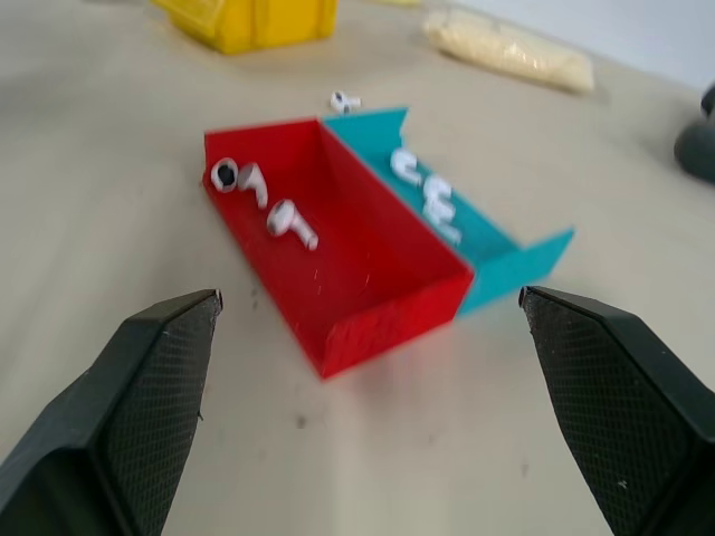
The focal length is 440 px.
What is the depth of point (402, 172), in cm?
31.0
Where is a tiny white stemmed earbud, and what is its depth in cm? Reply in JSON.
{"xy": [284, 218], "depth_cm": 24.9}
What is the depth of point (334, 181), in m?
0.283
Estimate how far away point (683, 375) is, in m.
0.064
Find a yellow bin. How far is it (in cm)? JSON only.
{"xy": [235, 27], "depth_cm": 40.5}
